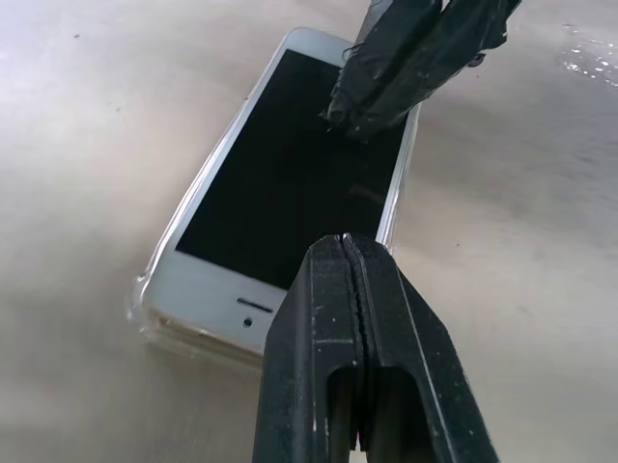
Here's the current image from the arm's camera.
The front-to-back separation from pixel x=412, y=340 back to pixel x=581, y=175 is 3 in.
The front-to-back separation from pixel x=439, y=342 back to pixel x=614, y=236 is 3 in.
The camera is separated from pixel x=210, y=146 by 5 in.
